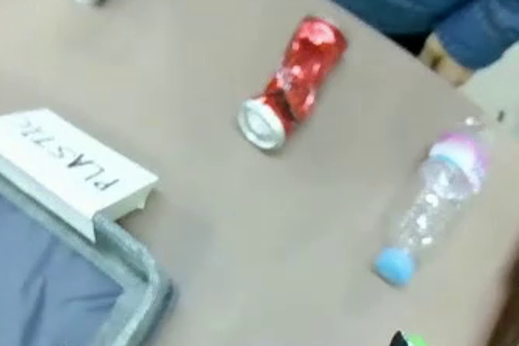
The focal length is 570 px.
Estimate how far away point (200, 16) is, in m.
0.544
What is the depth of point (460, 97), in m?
0.530
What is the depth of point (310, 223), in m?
0.485
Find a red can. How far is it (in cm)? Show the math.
Location: (293, 79)
Edges: (275, 72), (316, 101)
Size in the image = √((316 − 275)² + (101 − 72)²) = 50 px
Real size ≈ 4.5 cm
Depth = focal length × real size / size in the image = 570 × 4.5 / 50 = 51.3 cm
